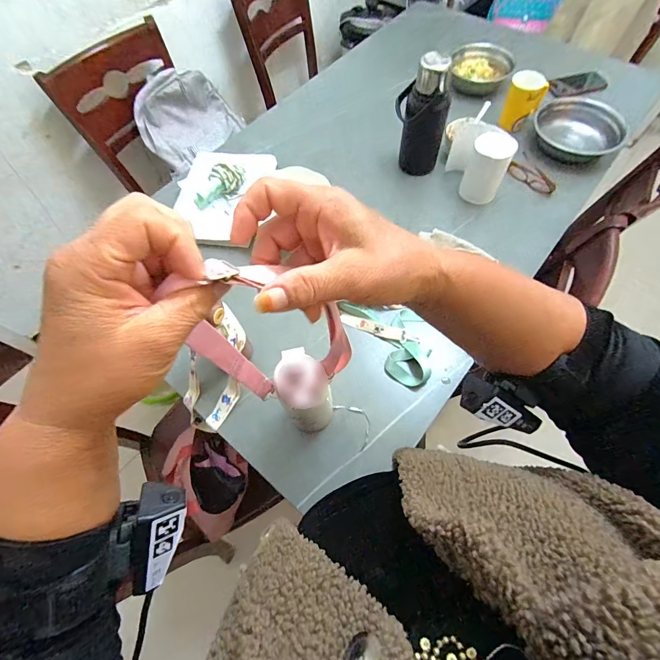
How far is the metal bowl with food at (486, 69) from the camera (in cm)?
95.2
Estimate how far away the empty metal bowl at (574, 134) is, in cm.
85.0
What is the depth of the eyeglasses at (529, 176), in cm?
83.3
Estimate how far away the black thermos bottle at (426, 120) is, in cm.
78.7
